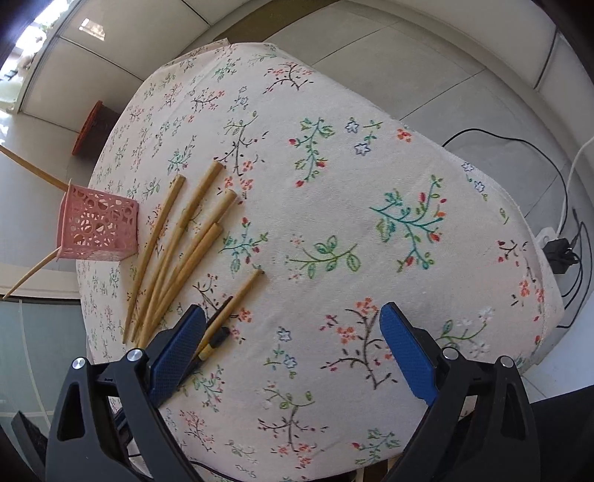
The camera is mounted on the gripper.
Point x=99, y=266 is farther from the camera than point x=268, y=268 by 14cm.
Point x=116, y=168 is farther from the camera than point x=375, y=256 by 17cm.
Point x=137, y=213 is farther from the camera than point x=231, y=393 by 8cm.
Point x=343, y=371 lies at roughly 12cm from the camera.
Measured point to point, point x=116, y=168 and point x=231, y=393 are 39cm apart.
